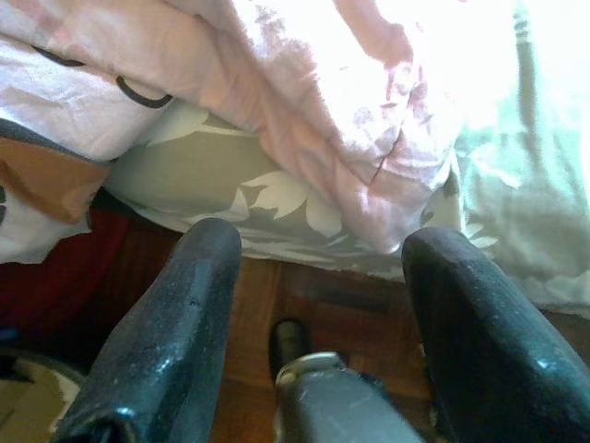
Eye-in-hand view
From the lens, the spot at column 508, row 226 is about 0.248 m away.
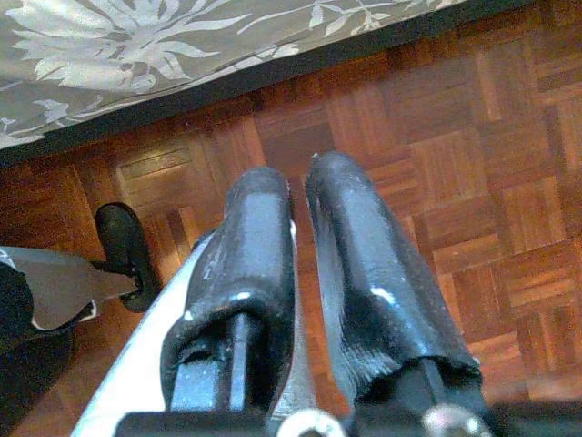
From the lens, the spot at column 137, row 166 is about 0.661 m away.
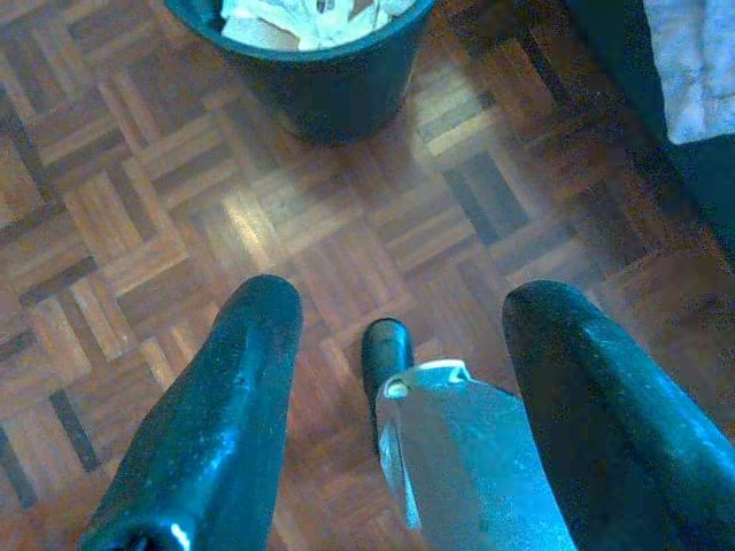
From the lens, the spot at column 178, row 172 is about 0.671 m away.
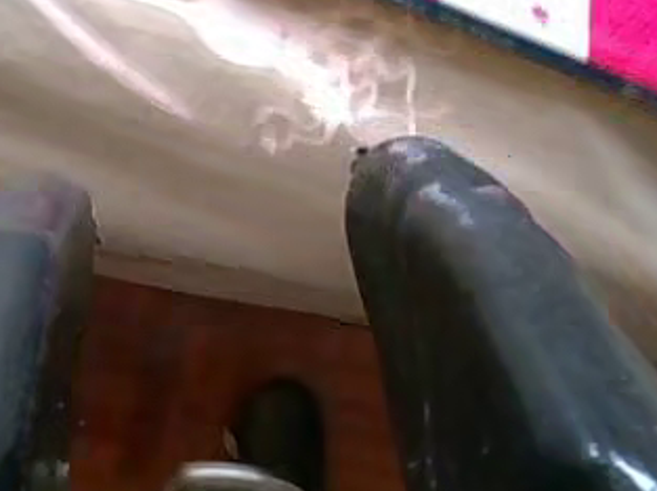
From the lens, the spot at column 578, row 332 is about 0.065 m away.
